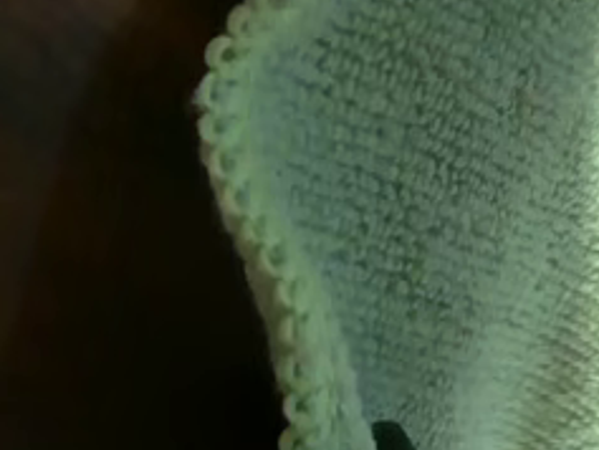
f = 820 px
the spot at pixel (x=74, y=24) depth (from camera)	0.065 m.
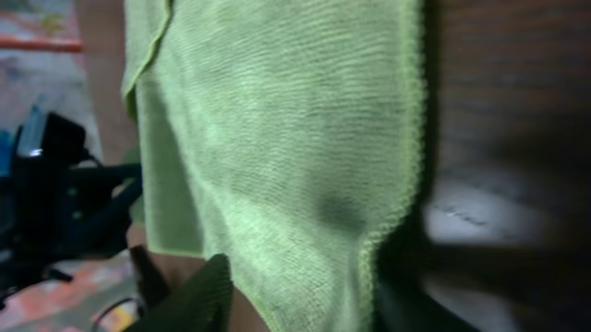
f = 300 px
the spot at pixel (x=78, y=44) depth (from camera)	0.880 m.
